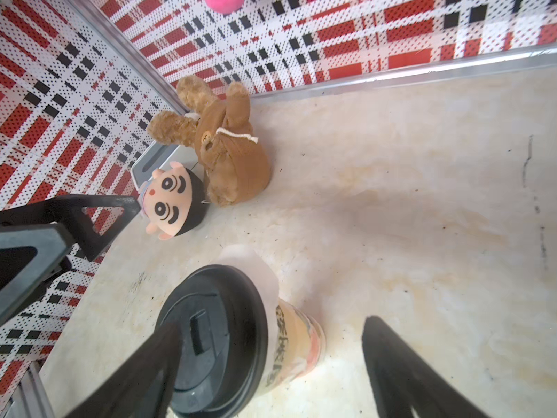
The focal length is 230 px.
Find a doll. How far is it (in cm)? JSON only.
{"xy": [171, 202], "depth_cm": 41.8}
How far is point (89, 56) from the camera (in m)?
0.580
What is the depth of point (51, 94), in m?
0.533
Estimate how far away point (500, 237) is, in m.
0.245
